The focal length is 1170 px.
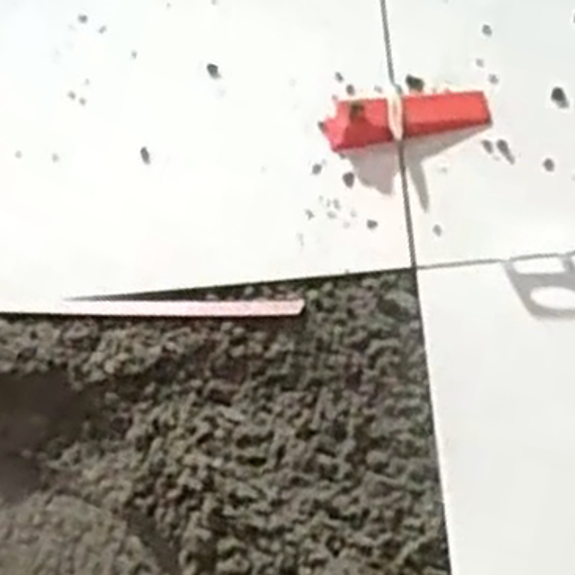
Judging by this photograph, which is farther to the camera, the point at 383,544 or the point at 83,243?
the point at 83,243

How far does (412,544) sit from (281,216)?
0.591ft

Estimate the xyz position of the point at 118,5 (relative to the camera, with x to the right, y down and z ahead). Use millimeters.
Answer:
(-97, -163, 680)

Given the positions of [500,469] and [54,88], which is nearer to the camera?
[500,469]

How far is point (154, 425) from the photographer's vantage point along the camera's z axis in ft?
1.81

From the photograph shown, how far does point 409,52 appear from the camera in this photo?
2.098 ft

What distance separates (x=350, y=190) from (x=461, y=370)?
0.12 m

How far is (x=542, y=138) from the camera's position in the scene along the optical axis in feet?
1.99

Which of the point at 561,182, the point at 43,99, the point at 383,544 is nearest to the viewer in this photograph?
the point at 383,544

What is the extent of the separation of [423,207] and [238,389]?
0.13 meters

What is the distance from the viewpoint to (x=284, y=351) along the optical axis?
0.57m

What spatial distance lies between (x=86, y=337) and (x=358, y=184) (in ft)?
0.51

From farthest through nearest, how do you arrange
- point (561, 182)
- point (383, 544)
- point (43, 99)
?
point (43, 99) > point (561, 182) > point (383, 544)

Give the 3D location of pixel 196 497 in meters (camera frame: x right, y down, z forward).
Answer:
(-0.039, 0.091, 0.519)

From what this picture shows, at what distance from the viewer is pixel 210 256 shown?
1.943 feet

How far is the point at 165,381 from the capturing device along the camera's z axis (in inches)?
22.19

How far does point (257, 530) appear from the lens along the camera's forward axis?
515mm

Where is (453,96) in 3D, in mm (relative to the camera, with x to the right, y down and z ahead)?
(89, -103, 624)

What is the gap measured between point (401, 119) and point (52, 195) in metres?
0.19

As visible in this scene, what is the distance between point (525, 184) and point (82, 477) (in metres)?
0.26

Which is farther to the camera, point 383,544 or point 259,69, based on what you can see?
point 259,69

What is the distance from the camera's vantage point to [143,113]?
641mm

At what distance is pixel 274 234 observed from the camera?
595mm
